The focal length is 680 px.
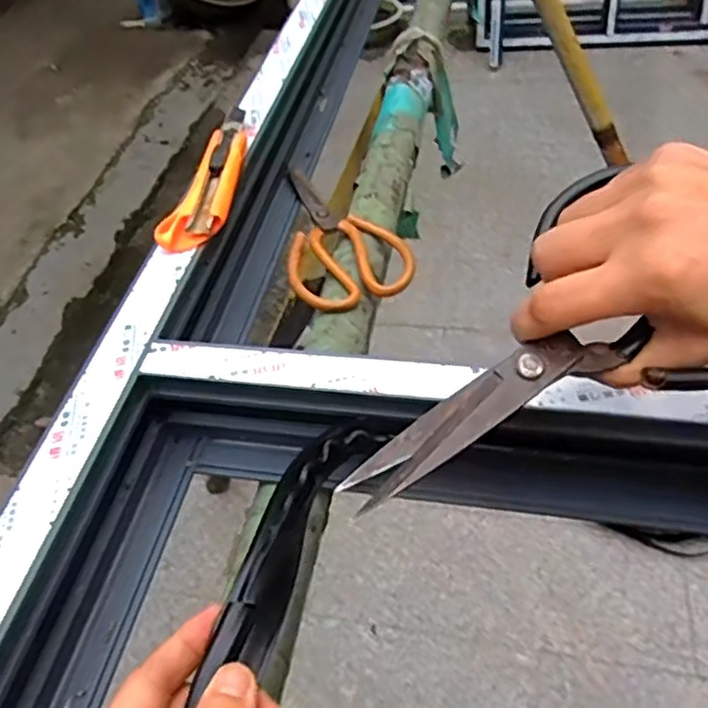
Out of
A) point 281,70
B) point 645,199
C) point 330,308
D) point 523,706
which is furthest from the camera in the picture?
point 523,706

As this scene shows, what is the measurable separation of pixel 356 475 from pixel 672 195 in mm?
174

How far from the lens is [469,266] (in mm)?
2141

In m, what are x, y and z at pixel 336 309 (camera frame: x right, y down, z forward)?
(-0.014, -0.035, 0.530)

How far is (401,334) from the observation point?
198.7 centimetres

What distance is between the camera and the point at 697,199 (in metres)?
0.268

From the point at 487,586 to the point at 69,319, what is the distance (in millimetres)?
1537

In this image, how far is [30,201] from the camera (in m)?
2.621

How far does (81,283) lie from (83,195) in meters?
0.437

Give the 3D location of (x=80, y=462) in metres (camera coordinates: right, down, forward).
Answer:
(-0.151, 0.060, 0.375)

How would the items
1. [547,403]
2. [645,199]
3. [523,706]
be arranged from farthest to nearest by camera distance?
[523,706] → [547,403] → [645,199]

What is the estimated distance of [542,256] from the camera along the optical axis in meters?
0.303

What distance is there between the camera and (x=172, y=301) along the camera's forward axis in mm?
455

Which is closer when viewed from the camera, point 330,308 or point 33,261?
point 330,308

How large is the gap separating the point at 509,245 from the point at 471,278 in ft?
0.723

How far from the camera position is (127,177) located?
2.646 m

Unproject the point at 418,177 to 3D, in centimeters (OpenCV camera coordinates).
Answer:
(21.5, -59.0, 226.9)

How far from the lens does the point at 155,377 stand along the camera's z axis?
414 millimetres

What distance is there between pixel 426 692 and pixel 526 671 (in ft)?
0.667

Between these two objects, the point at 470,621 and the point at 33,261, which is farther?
the point at 33,261

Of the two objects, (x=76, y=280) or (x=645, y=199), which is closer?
(x=645, y=199)

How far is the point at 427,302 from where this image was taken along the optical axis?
79.35 inches

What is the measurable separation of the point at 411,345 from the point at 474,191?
0.706 meters
